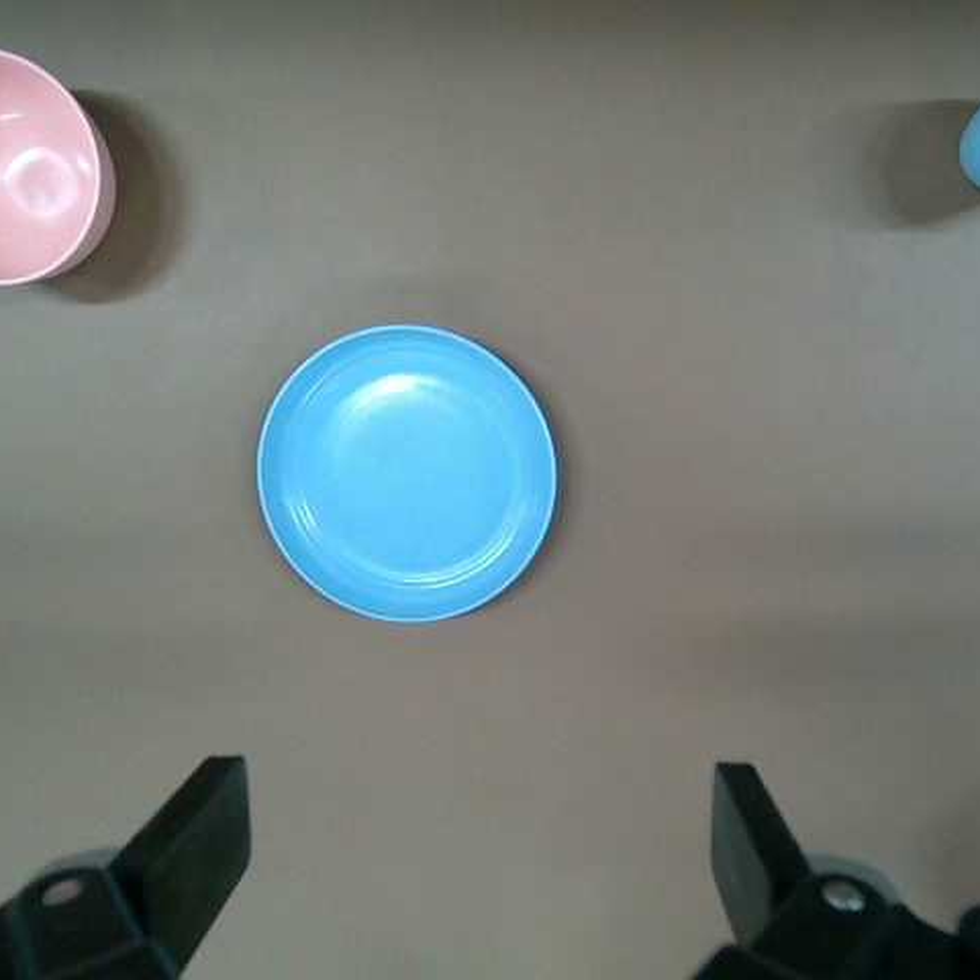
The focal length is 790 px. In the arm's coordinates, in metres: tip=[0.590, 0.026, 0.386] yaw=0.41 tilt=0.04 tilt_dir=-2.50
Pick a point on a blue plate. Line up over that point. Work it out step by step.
Blue plate: pixel (405, 448)
Where the gripper would land: (538, 514)
Offset right in the picture ≈ -0.088 m
Offset up in the picture ≈ 0.045 m
Picture right, in the arm's axes = (cos(yaw), sin(yaw)) = (cos(0.41), sin(0.41)) = (0.917, 0.399)
Picture up, in the arm's axes = (-sin(yaw), cos(yaw)) = (-0.399, 0.917)
Move = offset right × picture right + offset up × picture up = -0.088 × (0.917, 0.399) + 0.045 × (-0.399, 0.917) = (-0.099, 0.006) m
Target = tip + move = (0.590, 0.026) + (-0.099, 0.006) = (0.491, 0.032) m
Distance to move = √((-0.099)² + 0.006²) = 0.099 m
Lined up before the move (within 0.02 m)? 0.099 ≥ 0.02, so no
